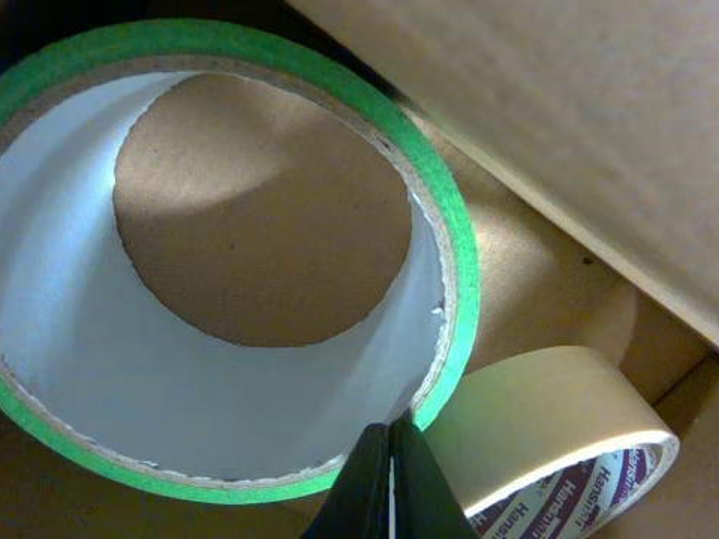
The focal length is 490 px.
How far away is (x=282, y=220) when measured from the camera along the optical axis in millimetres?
131

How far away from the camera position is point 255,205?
0.13m

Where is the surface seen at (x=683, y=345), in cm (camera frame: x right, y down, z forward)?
(10.5, 2.4, 14.8)

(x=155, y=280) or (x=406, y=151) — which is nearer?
(x=406, y=151)

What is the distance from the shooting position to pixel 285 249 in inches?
5.29

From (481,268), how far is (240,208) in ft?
0.22

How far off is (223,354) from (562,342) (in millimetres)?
102

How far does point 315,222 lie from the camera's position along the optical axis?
0.13m

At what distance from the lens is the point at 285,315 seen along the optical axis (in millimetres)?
142

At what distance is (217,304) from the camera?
141 millimetres

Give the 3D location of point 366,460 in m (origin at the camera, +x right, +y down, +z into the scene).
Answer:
(0.001, 0.030, 0.075)

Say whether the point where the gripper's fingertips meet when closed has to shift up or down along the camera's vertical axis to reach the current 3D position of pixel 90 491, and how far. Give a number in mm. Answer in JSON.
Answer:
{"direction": "down", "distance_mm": 35}

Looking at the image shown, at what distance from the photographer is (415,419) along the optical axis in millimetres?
106

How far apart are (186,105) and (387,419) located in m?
0.09

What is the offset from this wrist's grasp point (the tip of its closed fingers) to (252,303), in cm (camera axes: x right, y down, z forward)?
(-3.7, -2.5, 4.6)

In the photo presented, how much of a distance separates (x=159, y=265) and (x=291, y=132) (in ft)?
0.17

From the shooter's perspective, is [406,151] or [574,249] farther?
[574,249]

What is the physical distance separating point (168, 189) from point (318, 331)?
0.183 ft

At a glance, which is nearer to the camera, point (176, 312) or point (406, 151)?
point (406, 151)

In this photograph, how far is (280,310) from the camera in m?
0.14

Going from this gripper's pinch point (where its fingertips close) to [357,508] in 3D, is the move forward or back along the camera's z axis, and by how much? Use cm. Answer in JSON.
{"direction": "back", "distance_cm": 3.3}

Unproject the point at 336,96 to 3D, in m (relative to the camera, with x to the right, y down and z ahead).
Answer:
(-0.004, -0.028, 0.078)

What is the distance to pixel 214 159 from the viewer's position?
0.12 m

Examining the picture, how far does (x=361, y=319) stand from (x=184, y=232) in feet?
0.18

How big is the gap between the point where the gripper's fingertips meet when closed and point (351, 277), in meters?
0.05
